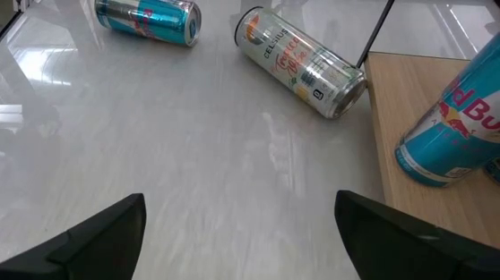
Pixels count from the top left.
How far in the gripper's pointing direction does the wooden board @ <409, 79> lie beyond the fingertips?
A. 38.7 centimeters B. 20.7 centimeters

B.

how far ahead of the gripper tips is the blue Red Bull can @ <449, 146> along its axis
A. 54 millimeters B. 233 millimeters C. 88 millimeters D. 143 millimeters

C.

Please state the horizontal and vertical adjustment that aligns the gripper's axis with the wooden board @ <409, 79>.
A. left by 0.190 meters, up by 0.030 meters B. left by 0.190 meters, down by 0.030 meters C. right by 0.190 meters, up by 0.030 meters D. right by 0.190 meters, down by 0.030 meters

C.

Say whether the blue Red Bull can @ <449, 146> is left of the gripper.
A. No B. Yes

A.

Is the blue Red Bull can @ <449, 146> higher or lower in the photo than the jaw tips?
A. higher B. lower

A.

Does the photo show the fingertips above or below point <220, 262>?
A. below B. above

B.

